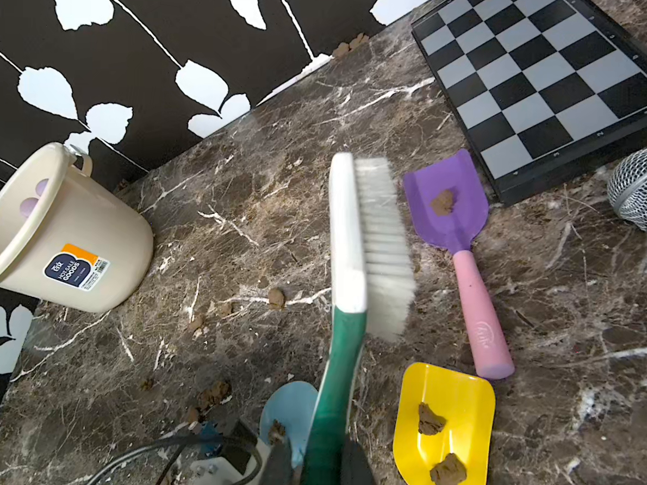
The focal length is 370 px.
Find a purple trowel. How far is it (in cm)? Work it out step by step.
Position in the image: (450, 216)
Edges: (433, 164), (507, 376)
Apparent size = sqrt((507 - 433)^2 + (376 - 164)^2) = 225 px
True size ≈ 19.8 cm
Distance from the camera = focal length * true size / apparent size = 370 * 19.8 / 225 = 32.6 cm
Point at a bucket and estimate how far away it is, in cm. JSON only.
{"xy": [70, 254], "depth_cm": 49.0}
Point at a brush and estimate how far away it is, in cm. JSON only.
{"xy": [374, 286], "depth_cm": 12.1}
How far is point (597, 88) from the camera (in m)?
0.308
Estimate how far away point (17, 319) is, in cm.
77.9
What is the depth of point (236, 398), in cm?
39.9
